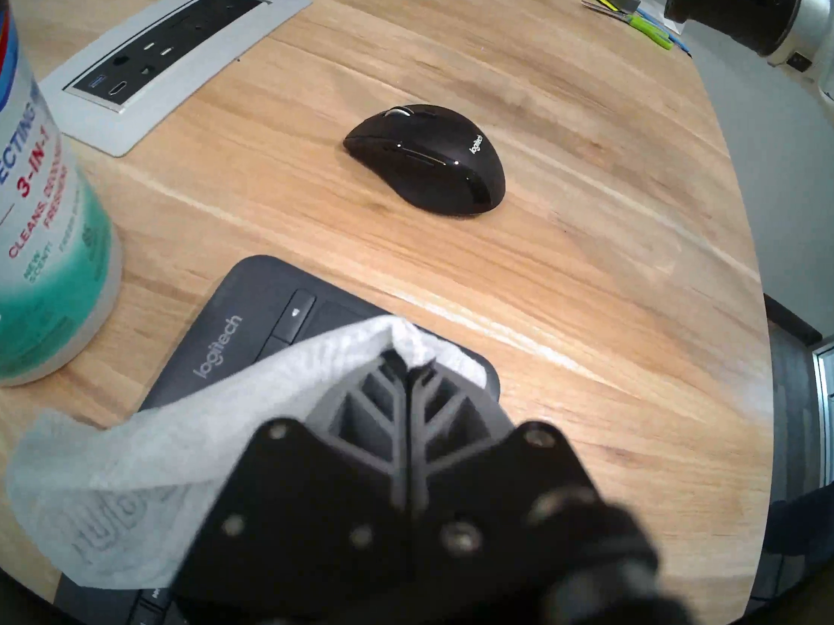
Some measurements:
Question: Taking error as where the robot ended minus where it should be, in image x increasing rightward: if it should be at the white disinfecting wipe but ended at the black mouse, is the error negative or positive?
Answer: Positive

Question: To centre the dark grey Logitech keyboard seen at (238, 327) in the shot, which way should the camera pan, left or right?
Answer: Left

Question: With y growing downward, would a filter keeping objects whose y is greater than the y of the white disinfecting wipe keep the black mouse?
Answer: No

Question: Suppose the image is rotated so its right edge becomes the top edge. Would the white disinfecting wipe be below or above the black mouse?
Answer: Below

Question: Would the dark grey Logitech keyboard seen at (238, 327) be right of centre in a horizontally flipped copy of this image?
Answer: Yes

